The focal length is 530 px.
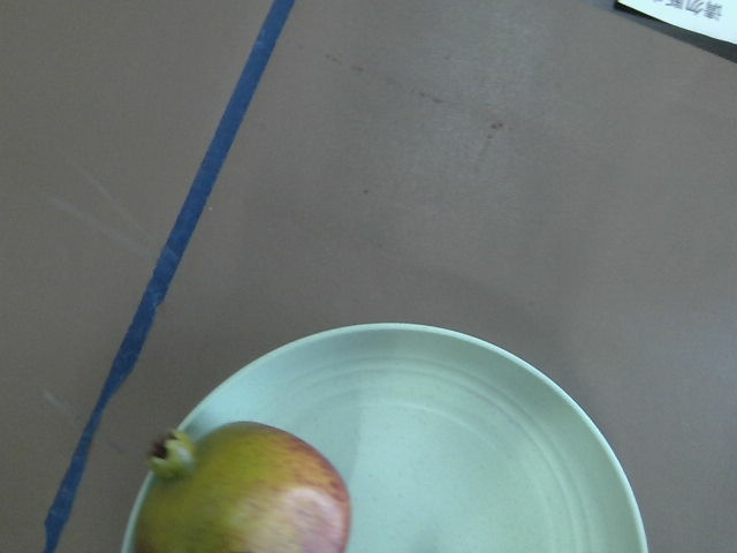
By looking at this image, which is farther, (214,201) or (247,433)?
(214,201)

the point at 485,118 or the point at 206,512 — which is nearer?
the point at 206,512

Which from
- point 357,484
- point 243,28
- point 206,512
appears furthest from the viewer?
point 243,28

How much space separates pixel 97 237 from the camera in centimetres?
26.4

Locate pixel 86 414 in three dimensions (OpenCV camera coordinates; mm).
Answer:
(-137, 68, 258)

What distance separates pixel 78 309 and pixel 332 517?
160 mm

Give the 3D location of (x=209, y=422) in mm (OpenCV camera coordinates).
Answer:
(-70, 64, 231)

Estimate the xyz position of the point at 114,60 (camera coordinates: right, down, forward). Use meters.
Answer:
(-0.131, -0.110, 0.272)

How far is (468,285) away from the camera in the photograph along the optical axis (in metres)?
0.268

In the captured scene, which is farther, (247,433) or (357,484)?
(357,484)

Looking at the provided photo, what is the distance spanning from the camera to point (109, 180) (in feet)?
0.875

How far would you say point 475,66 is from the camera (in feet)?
0.915

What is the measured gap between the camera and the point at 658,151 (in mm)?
279

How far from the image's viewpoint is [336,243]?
0.878ft

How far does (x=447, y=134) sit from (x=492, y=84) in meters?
0.036

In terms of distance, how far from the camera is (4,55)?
0.269 metres

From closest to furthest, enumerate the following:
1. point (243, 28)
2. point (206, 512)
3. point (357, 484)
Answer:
point (206, 512) → point (357, 484) → point (243, 28)

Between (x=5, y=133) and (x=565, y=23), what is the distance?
11.61 inches

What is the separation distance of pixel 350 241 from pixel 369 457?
10.5 centimetres

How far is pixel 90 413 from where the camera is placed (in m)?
0.258

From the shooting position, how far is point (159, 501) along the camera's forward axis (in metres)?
0.206

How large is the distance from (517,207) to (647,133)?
8.1cm

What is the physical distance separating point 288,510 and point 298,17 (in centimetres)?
23.5
